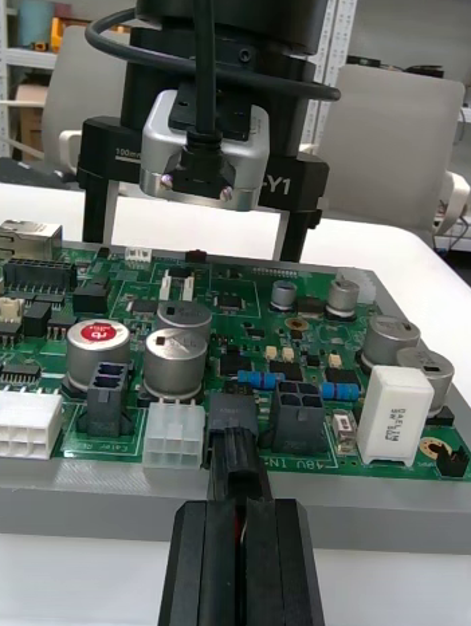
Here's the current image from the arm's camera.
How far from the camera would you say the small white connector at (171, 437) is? It's about 131 mm away.
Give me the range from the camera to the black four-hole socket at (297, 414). Depth: 138 mm.
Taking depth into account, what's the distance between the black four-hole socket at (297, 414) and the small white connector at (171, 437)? approx 32 mm
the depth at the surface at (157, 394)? Depth: 157 mm.
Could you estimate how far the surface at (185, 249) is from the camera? It's 687 mm away.
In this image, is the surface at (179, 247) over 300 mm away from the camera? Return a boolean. true
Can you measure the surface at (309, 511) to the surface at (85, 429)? Just about 61 mm.
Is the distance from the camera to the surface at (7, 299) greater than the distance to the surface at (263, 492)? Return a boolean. true
